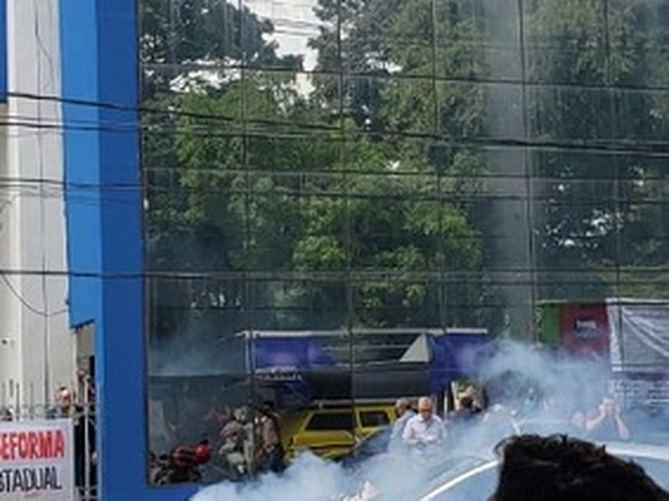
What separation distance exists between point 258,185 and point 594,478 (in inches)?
807

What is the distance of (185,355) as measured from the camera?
21221 mm

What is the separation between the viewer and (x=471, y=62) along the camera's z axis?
941 inches

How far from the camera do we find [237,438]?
21217mm

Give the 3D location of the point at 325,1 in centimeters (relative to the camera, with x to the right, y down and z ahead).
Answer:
(-13, -400, 2310)

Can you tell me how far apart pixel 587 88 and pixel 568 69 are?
1.52ft

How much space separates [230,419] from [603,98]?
8732mm

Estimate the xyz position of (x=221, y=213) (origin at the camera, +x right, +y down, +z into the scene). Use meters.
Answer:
(-1.72, -0.55, 21.95)

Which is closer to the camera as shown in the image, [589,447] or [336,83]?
[589,447]

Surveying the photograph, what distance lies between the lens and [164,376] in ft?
69.1

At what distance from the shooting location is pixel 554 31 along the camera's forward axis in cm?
2449

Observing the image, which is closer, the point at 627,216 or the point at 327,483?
the point at 327,483

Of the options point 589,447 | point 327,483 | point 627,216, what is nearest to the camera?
point 589,447

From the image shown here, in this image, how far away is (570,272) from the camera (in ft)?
78.9

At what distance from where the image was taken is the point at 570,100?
2443 centimetres

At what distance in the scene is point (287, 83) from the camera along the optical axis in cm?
2264

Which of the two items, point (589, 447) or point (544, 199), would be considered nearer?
point (589, 447)

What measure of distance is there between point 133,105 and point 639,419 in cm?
910

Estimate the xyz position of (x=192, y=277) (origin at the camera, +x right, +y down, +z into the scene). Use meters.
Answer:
(-2.11, 0.41, 21.44)

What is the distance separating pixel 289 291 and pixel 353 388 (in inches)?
71.6

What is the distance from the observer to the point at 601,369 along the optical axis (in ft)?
78.0

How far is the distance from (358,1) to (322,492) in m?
12.1

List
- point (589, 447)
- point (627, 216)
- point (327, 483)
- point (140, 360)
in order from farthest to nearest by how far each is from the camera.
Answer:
1. point (627, 216)
2. point (140, 360)
3. point (327, 483)
4. point (589, 447)
